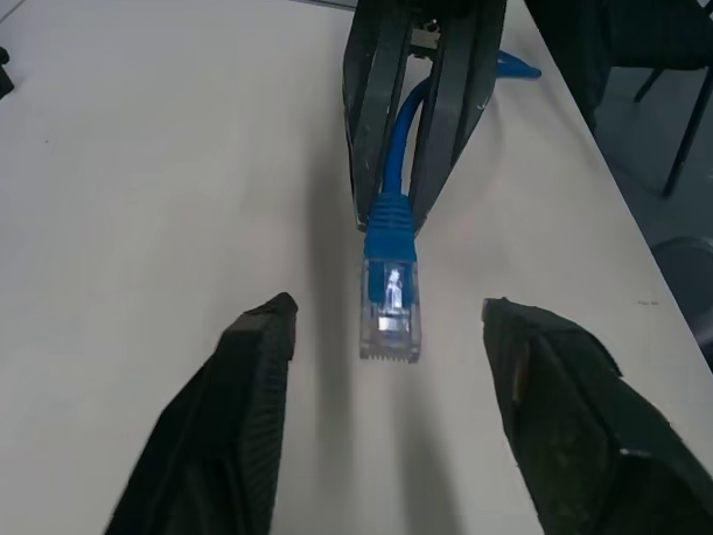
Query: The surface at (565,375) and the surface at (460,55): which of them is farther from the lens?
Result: The surface at (460,55)
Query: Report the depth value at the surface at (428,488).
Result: Approx. 139 mm
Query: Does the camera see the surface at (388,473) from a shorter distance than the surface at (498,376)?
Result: Nope
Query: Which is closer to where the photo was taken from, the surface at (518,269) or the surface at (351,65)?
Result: The surface at (351,65)
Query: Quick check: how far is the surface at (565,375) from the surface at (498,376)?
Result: Approx. 24 mm
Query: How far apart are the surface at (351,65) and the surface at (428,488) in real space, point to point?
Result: Approx. 123 mm
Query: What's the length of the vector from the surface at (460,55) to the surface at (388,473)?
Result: Approx. 122 mm
